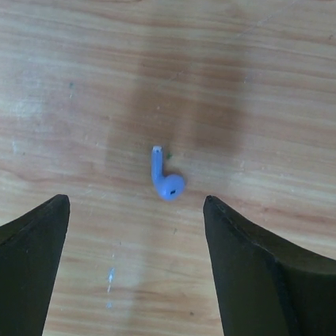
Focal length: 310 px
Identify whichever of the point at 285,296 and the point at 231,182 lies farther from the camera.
the point at 231,182
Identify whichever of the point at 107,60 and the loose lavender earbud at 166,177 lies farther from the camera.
the loose lavender earbud at 166,177
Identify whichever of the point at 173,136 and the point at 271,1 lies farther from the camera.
the point at 173,136
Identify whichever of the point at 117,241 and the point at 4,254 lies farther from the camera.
the point at 117,241
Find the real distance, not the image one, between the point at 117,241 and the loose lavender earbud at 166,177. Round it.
6 centimeters
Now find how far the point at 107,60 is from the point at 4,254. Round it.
11 centimeters
